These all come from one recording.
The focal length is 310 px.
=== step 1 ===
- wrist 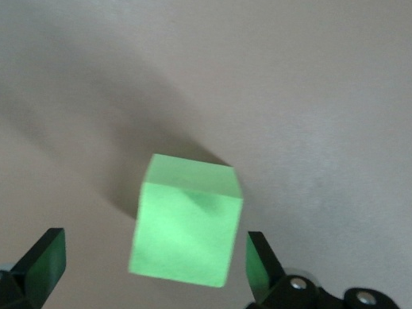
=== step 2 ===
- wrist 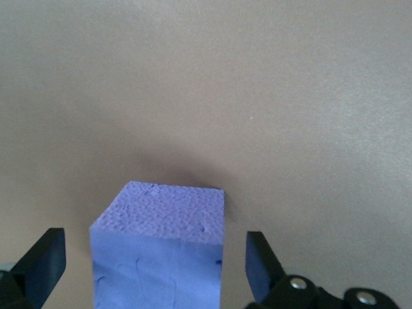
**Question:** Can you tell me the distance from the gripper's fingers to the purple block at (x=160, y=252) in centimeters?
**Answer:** 3.9 cm

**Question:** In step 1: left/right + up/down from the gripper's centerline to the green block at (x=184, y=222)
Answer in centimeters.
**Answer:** right 1.5 cm, then up 1.0 cm

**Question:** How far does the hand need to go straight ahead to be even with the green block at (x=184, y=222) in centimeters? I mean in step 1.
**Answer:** 0.9 cm

